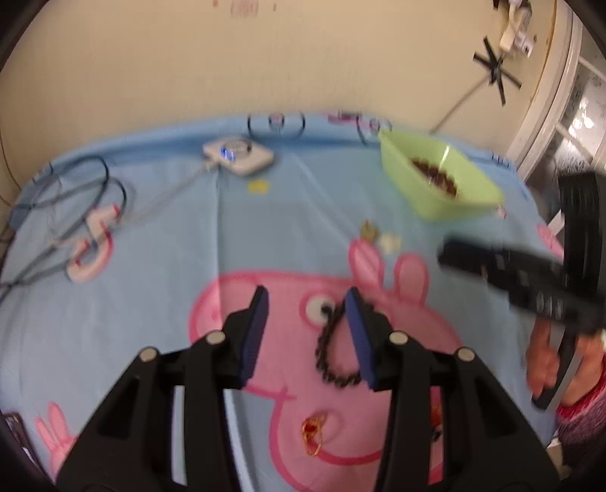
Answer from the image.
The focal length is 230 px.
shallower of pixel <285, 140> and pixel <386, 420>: pixel <386, 420>
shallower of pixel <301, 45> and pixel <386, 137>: pixel <301, 45>
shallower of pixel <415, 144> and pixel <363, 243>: pixel <363, 243>
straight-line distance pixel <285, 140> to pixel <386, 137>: 0.149 m
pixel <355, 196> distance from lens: 0.267 m
